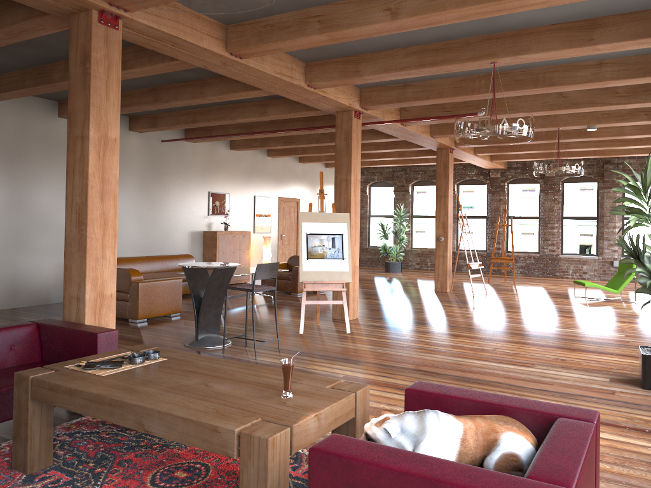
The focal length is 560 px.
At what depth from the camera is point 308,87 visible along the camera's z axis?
6995 millimetres

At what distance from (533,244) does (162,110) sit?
1087 centimetres

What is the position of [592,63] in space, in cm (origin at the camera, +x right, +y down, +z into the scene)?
(314, -182, 663)

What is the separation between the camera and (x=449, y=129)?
1053 cm

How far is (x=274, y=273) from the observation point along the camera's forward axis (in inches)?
240

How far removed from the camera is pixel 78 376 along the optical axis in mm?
3055

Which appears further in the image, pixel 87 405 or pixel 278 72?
pixel 278 72

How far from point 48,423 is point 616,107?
7845 mm

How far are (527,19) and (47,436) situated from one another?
5.17 m

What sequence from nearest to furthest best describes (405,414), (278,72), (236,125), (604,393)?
(405,414), (604,393), (278,72), (236,125)

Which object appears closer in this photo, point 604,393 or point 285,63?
point 604,393

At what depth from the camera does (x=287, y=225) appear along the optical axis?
1537 cm

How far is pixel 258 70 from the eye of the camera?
618 cm

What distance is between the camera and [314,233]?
7.53 m

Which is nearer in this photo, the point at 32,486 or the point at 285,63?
the point at 32,486

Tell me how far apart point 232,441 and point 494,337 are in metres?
5.55

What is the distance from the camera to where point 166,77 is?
7778 mm

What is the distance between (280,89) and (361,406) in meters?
4.95

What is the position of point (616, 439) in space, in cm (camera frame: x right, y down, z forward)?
(194, 148, 376)

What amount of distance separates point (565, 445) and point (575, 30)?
14.6ft

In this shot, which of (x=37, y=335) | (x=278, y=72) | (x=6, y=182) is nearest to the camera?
(x=37, y=335)

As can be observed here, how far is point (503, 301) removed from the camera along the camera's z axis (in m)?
10.7

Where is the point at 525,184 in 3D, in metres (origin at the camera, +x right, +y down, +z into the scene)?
(5.70, -0.95, 16.05)
